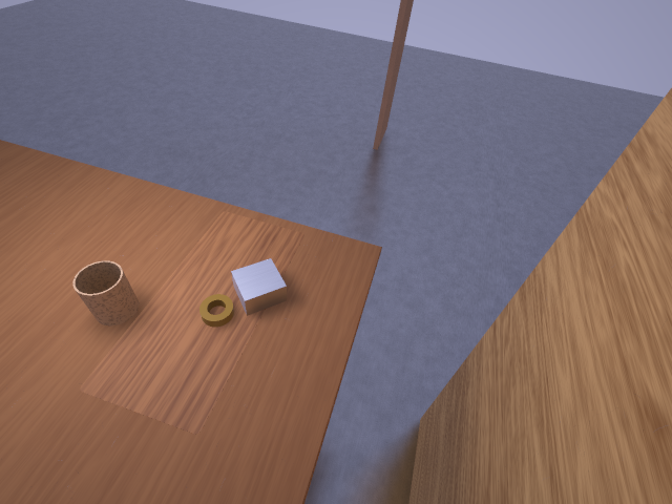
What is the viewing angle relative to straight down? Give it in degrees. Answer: 43°
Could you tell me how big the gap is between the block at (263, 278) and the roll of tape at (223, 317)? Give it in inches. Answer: 0.6 in
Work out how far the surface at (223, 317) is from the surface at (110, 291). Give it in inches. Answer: 7.0 in
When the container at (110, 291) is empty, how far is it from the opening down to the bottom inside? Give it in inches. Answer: 3.4 in
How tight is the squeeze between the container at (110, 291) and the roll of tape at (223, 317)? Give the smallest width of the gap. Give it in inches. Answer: 4.4 in
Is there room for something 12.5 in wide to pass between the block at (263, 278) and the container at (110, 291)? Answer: no
